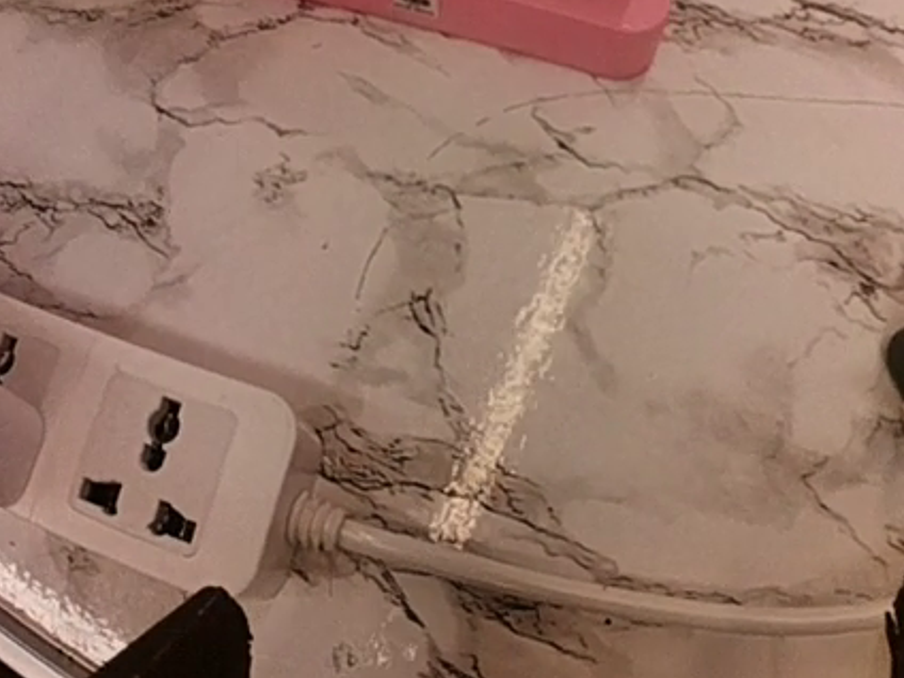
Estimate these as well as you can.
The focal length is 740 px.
Lining my fingers up with the white power strip at (x=175, y=465) takes a sideways move of eight centimetres to the left.
